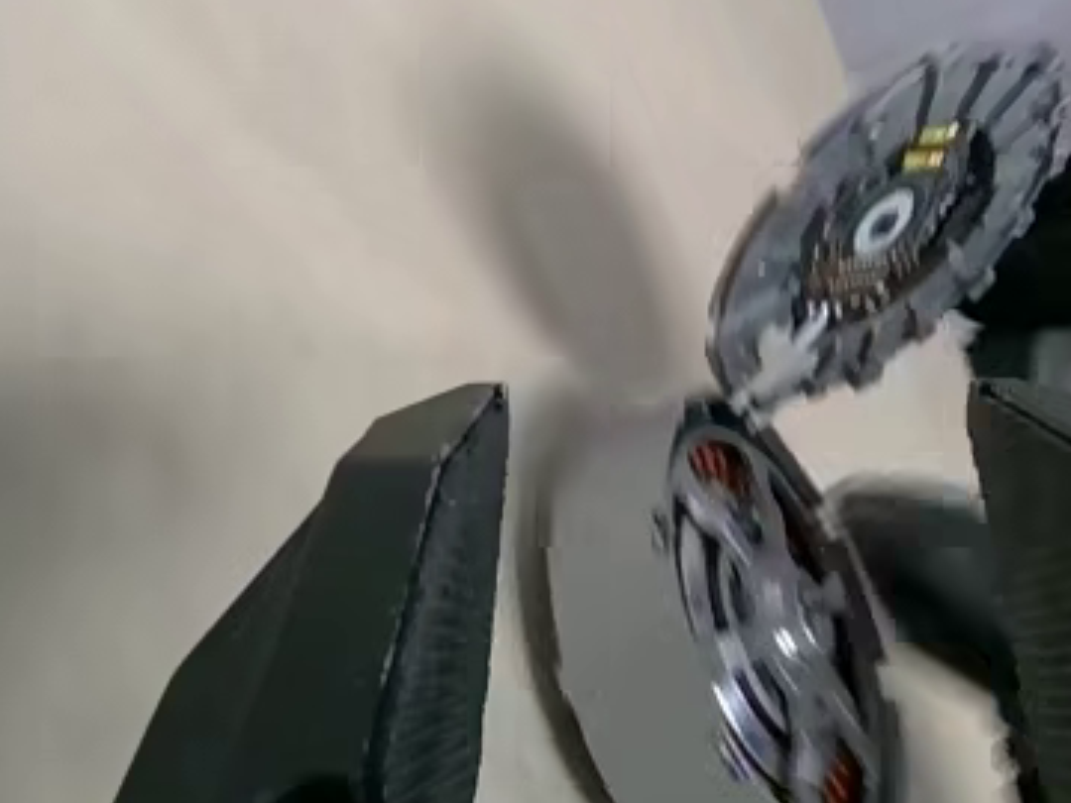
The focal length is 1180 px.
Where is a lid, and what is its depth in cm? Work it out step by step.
Pixel: (911, 191)
Edges: (712, 367), (1057, 80)
Size in the image = √((1057 − 712)² + (367 − 80)²) = 449 px
True size ≈ 8.8 cm
Distance = focal length × true size / size in the image = 1180 × 8.8 / 449 = 23.1 cm
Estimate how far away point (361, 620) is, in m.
0.068
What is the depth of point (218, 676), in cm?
6.6
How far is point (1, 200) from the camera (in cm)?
13.5
